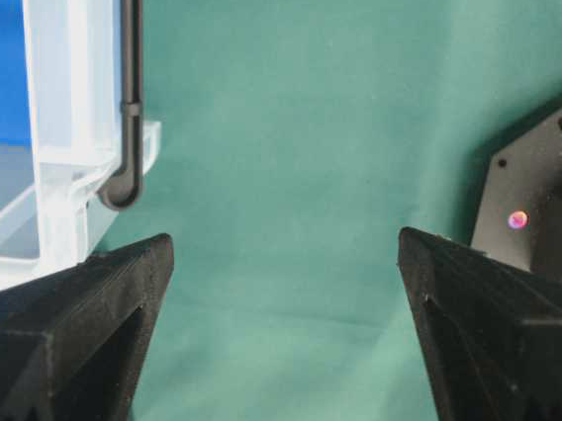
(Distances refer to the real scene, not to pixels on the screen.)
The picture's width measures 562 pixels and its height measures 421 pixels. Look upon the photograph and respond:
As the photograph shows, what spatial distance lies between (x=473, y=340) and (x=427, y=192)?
0.936 ft

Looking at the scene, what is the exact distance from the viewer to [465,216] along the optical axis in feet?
1.308

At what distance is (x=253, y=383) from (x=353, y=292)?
99 millimetres

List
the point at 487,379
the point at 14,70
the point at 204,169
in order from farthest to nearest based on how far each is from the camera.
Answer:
the point at 204,169 > the point at 14,70 > the point at 487,379

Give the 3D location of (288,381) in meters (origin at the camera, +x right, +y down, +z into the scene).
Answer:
(0.005, 0.120, 0.446)

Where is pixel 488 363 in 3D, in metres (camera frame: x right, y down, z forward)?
(0.037, 0.027, 0.113)

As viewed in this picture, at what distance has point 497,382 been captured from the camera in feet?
0.359

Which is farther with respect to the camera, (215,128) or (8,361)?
(215,128)

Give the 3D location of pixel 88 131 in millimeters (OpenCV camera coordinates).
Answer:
(-68, -28, 229)

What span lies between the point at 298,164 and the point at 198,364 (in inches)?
6.29

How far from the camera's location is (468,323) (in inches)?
4.58

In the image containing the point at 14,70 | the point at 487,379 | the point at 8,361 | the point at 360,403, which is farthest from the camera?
the point at 360,403

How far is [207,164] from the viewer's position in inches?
15.54

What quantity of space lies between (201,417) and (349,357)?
0.117 meters

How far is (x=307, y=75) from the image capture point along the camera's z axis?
1.227 ft

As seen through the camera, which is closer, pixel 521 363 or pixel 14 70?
pixel 521 363

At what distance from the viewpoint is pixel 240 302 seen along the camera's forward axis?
42.7 cm

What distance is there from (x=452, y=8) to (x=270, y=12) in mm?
101

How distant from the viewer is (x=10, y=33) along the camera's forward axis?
0.353 meters

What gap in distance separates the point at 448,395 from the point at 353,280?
292 millimetres

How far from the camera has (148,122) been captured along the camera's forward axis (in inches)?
15.02

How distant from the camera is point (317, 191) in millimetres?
398

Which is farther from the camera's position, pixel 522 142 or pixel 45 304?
pixel 522 142
